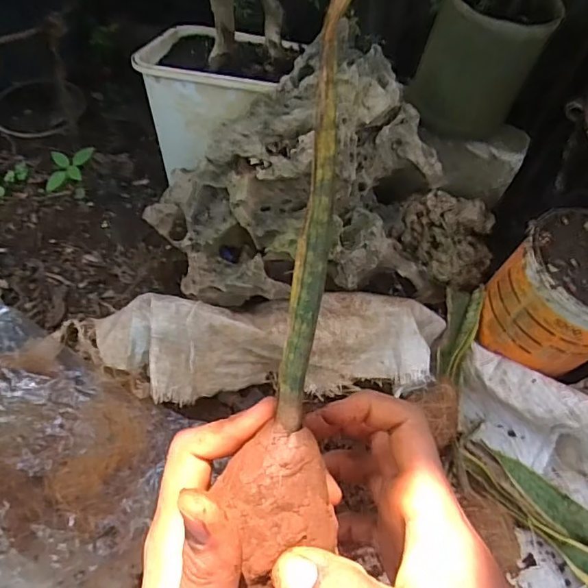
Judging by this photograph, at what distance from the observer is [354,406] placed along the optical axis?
0.247m

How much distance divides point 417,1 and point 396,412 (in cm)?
92.9

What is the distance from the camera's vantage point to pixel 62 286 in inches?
33.07

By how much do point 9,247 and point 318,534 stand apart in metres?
0.822

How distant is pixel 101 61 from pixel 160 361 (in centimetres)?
65.5

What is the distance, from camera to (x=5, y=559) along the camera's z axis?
521mm

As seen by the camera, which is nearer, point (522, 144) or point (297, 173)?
point (297, 173)

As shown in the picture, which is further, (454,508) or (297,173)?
(297,173)

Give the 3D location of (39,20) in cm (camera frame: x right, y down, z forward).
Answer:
(-34.5, -37.0, 68.3)

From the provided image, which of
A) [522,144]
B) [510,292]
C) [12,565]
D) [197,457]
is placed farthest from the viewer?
[522,144]

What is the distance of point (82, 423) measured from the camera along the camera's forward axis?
649 millimetres

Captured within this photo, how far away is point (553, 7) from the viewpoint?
64.1 centimetres

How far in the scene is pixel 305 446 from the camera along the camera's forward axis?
21.2 cm

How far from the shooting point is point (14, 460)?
0.597m

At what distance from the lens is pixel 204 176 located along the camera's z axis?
26.53 inches

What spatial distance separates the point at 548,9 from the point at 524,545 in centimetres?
70.3

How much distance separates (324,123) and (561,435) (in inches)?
26.60

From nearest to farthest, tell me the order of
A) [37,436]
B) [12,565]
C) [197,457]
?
[197,457], [12,565], [37,436]

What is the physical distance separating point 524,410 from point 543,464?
0.096 m

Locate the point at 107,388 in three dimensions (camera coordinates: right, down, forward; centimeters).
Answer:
(-25.0, 12.6, 67.5)

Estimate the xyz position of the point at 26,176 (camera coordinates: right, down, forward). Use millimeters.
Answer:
(-487, -214, 918)

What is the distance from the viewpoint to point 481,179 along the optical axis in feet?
2.663

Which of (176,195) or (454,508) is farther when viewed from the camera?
(176,195)
